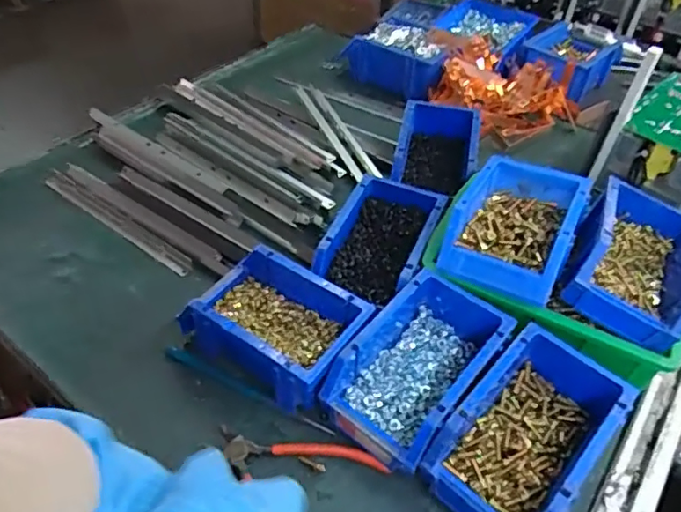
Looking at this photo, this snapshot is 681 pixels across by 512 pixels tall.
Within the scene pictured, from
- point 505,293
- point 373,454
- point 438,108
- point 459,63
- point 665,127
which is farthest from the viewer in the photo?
point 459,63

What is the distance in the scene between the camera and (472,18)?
1.04 metres

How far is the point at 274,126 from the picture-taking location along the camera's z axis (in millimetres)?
784

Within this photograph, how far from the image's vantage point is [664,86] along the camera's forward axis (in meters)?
0.65

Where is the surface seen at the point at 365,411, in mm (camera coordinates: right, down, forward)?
(22, 135, 478)

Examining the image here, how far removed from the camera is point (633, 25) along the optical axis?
1037 mm

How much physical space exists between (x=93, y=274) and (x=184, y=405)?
187mm

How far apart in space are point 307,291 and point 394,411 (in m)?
0.14

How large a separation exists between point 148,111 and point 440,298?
0.54m

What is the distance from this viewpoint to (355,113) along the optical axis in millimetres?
849

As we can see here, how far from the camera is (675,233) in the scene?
22.06 inches

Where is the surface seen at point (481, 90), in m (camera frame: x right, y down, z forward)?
(0.216, -0.253, 0.830)

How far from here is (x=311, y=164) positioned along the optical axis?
0.72m

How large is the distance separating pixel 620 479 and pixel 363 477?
0.23 metres

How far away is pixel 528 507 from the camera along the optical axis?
0.42m

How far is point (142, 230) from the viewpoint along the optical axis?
662 millimetres

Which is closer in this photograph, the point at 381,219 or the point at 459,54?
the point at 381,219

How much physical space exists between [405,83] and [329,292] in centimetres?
45.8

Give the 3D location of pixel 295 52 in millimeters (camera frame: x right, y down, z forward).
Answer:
(-80, -361, 965)

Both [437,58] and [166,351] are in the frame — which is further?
[437,58]

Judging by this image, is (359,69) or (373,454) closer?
(373,454)

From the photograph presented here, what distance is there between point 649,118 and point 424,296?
341 mm

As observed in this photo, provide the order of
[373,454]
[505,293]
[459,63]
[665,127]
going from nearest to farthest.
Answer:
[373,454] < [505,293] < [665,127] < [459,63]
